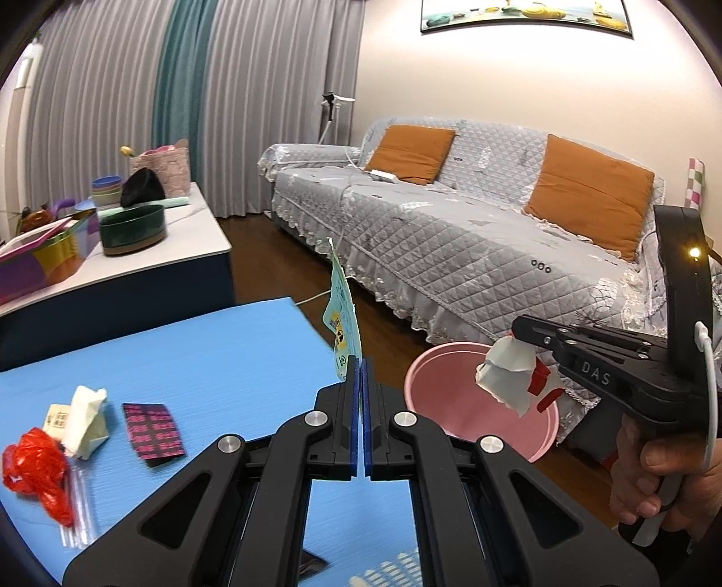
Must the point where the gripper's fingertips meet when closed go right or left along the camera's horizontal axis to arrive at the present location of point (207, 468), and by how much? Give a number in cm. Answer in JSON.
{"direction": "left", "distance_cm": 3.9}

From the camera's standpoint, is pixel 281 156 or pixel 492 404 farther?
pixel 281 156

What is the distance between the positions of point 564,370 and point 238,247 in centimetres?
167.0

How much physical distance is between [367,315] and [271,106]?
1.92 meters

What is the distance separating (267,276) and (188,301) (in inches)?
34.53

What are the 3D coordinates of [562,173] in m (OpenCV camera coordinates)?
(0.787, -0.476, 0.805)

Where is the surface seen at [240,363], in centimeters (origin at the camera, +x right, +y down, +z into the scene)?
(-15.5, 8.8, 32.5)

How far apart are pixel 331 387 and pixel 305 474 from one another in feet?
0.13

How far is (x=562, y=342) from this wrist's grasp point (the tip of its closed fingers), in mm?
124

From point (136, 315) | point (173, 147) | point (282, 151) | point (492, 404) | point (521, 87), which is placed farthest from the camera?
point (282, 151)

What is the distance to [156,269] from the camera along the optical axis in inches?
12.90

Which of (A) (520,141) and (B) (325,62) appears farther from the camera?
(B) (325,62)

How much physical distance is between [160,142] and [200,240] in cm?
182.6

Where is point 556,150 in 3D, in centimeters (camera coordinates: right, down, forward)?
(79.9, -59.2, 81.8)

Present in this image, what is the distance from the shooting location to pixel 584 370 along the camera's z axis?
4.09 inches

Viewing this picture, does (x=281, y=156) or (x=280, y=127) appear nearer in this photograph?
(x=281, y=156)

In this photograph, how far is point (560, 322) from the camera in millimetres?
473

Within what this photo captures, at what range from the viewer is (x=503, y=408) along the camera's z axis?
0.44m

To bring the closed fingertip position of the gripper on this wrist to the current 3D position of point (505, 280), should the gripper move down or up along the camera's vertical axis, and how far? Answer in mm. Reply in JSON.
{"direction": "up", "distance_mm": 66}

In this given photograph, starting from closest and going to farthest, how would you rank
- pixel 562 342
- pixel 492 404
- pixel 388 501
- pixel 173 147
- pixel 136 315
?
pixel 562 342 → pixel 388 501 → pixel 136 315 → pixel 492 404 → pixel 173 147

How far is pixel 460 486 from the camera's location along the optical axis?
0.05 meters

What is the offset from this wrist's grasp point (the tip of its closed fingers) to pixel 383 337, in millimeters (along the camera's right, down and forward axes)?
(74, 109, 791)

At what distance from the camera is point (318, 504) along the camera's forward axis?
186mm

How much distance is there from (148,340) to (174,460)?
0.21 metres

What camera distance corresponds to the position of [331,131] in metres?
2.07

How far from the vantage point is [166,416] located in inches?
8.59

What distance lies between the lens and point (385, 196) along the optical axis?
2.986 ft
